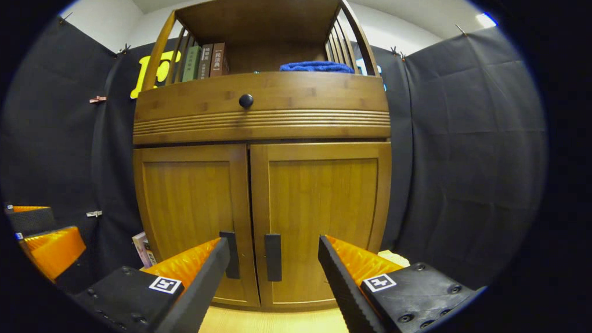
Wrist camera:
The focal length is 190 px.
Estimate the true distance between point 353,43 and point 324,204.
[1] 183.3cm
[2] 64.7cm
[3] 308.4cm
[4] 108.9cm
4
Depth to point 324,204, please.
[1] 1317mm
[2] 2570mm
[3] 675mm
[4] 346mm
4
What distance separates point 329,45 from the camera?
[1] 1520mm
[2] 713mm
2
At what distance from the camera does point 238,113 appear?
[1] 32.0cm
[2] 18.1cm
1
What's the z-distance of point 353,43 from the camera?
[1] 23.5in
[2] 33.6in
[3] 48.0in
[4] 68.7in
2
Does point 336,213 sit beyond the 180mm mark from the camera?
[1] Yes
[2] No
1
